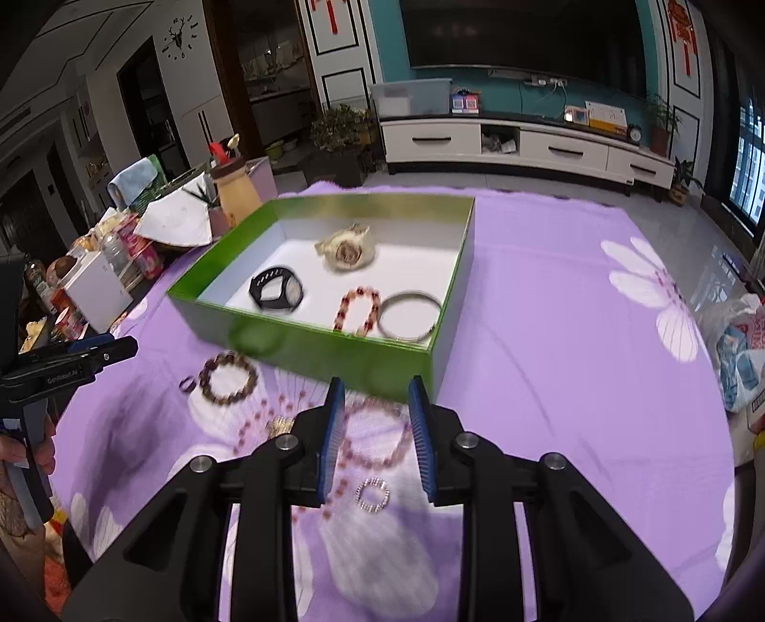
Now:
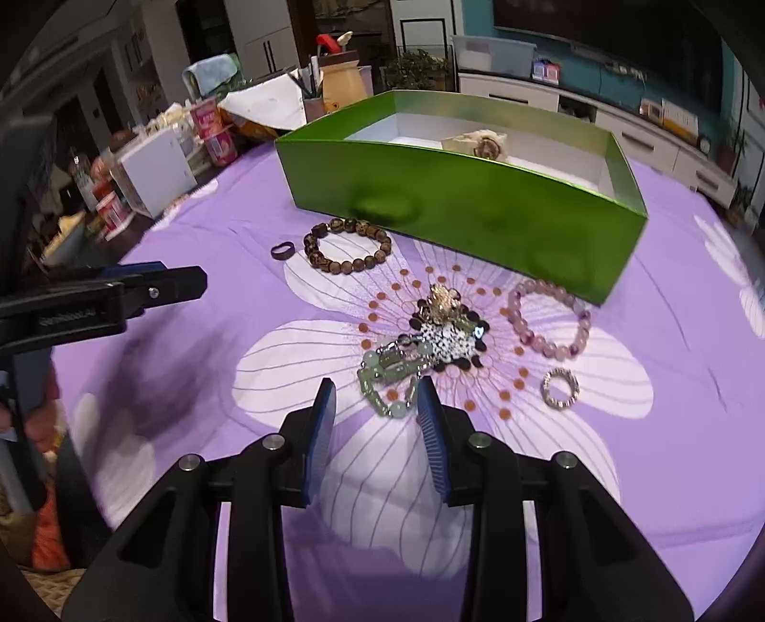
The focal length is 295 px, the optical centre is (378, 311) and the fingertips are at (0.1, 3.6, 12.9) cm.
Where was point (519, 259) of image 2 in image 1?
[356, 378]
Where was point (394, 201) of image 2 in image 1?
[258, 339]
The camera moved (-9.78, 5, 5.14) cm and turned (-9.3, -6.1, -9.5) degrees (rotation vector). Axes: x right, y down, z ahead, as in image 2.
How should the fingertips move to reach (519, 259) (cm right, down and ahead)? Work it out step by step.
Match in image 1: (356, 378)
Lens distortion: too large to triangulate
Depth by eye ≈ 17.3 cm
Right of the camera ≈ 9.1 cm
Down from the camera ≈ -3.3 cm
Offset = (right, down, depth) - fingertips = (9.1, -3.3, 17.3) - (0.1, 3.6, 12.9) = (9.0, -6.9, 4.4) cm
Would the fingertips close on that exact spot? no
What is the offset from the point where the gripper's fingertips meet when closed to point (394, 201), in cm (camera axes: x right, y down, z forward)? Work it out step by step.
Match in image 1: (258, 339)
Lens distortion: too large to triangulate
Depth by eye ≈ 19.8 cm
Right of the camera ≈ 1.2 cm
Down from the camera ≈ -7.7 cm
Offset = (right, down, depth) - fingertips = (1.2, -7.7, 19.8) - (0.1, 3.6, 12.9) = (1.1, -11.3, 6.9) cm
Would the fingertips close on that exact spot? no
